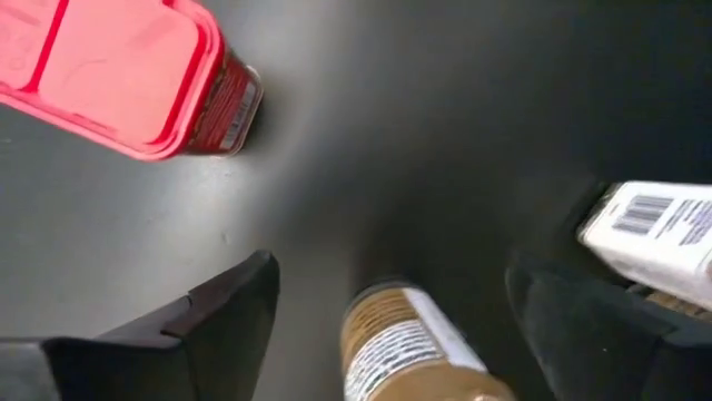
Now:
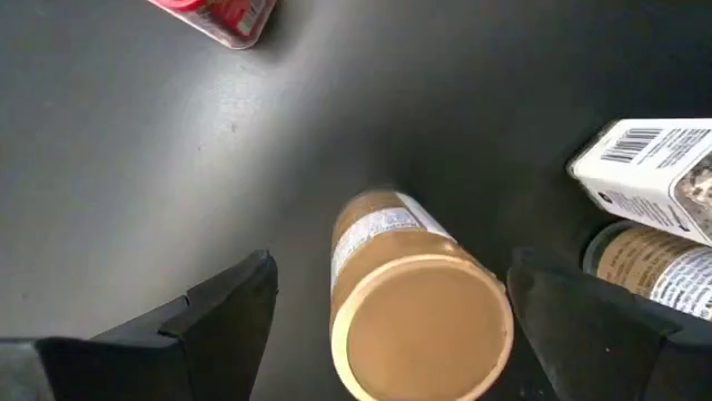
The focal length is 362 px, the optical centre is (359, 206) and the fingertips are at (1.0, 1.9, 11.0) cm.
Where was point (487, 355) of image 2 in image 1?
out of view
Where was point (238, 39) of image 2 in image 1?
[222, 152]
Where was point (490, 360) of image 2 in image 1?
out of view
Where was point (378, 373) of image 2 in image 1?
out of view
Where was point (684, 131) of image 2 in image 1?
[699, 204]
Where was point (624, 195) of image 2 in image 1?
[647, 268]
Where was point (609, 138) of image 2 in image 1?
[616, 204]
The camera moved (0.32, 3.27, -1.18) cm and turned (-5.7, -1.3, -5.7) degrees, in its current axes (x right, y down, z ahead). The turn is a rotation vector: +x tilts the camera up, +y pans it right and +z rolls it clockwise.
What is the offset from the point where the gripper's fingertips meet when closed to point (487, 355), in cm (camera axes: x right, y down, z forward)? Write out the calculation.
Match in image 1: out of view, so can't triangulate
Estimated depth ≈ 9.9 cm
Right of the camera = (x − centre x) × depth ÷ focal length = (487 − 359) × 9.9 ÷ 362 = 3.5 cm
Down from the camera = (y − centre y) × depth ÷ focal length = (355 − 206) × 9.9 ÷ 362 = 4.1 cm
Offset = (right, down, depth) − fingertips = (3.5, 4.1, 9.9) − (1.0, 1.9, 11.0) = (2.5, 2.2, -1.1) cm
If I closed now, would that point be between the fingertips? maybe
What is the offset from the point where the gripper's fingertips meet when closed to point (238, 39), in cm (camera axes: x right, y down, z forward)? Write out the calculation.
Match in image 1: (222, 152)
Lens distortion: small
Without the rotation = (222, 152) rotated by (5.7, 1.3, 5.7) degrees = (236, 102)
Disparity in y = 102 − 39 = 63 px
Pixels from centre = 102 − 206 = -104 px
Depth = (focal length × move down − pixels from centre × move ahead) ÷ disparity = (362 × 3.27 − (-104) × (-1.18)) ÷ 63 = (1183.74 − 122.72) ÷ 63 = 1061.02 ÷ 63 = 16.8 cm
Right of the camera = (x − centre x) × depth ÷ focal length = (238 − 359) × 16.8 ÷ 362 = -5.6 cm
Down from the camera = (y − centre y) × depth ÷ focal length = (39 − 206) × 16.8 ÷ 362 = -7.8 cm
Offset = (right, down, depth) − fingertips = (-5.6, -7.8, 16.8) − (1.0, 1.9, 11.0) = (-6.6, -9.7, 5.8) cm
If I closed now, would that point be between the fingertips? no
